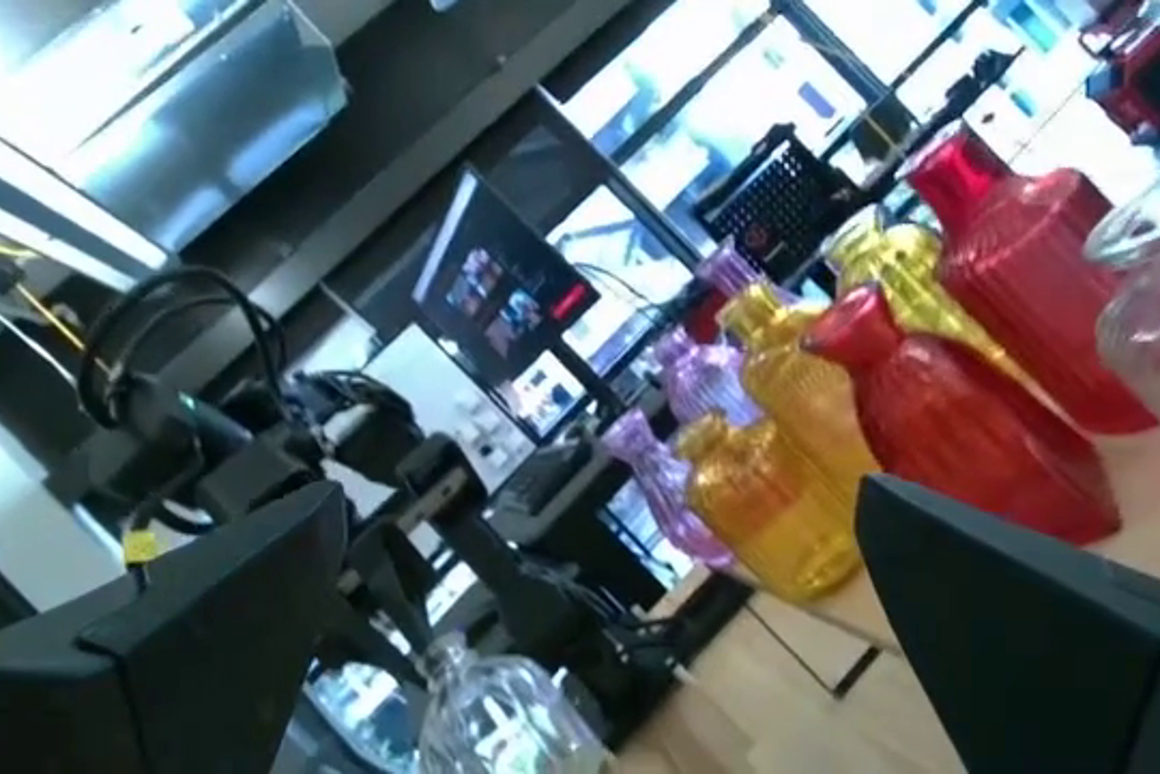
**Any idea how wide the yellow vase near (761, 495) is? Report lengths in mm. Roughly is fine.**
approx. 55 millimetres

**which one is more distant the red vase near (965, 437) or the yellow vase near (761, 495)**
the yellow vase

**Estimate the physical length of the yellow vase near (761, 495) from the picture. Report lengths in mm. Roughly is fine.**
approx. 99 millimetres

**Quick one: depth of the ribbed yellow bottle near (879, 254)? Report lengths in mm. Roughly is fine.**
approx. 343 millimetres

